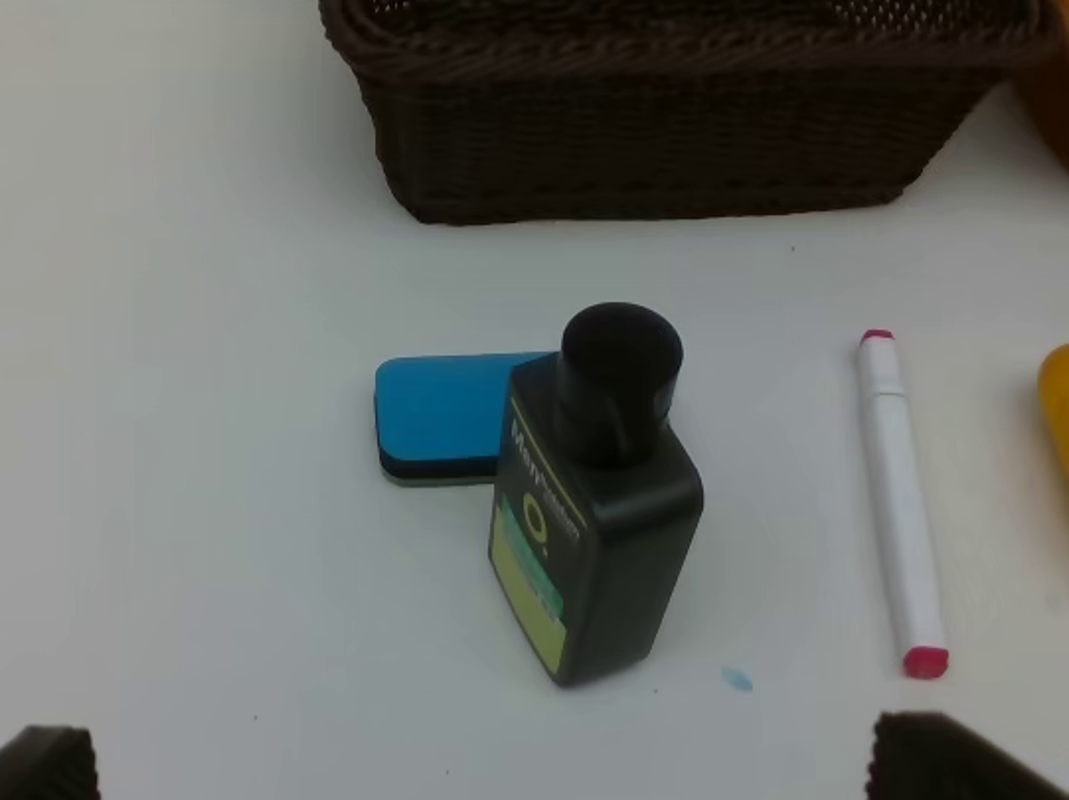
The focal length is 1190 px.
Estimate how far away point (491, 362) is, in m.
0.458
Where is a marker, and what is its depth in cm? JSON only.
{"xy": [886, 415], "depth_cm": 46.2}
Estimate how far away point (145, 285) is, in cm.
49.5
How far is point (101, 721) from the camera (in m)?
0.385
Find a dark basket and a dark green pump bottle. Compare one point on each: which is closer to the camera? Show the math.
Dark basket: pixel (526, 103), depth ≈ 45.7 cm
Dark green pump bottle: pixel (597, 490), depth ≈ 32.4 cm
Comparison: 32.4 < 45.7
Closer: dark green pump bottle
